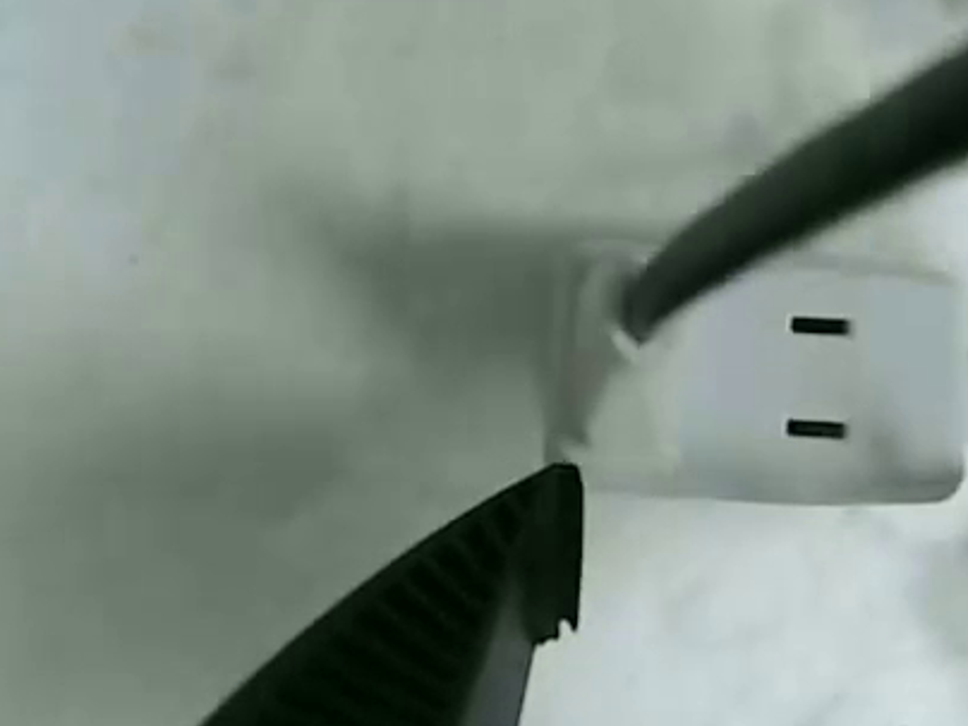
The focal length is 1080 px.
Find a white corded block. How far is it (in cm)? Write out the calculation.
Pixel: (813, 384)
Endpoints: (774, 501), (792, 264)
Size in pixels = sqrt((792 - 774)^2 + (501 - 264)^2) = 238 px
Actual size: about 2.8 cm
Distance = focal length * actual size / size in pixels = 1080 * 2.8 / 238 = 12.7 cm
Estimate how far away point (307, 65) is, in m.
0.14
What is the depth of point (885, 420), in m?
0.12
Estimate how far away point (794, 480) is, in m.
0.12
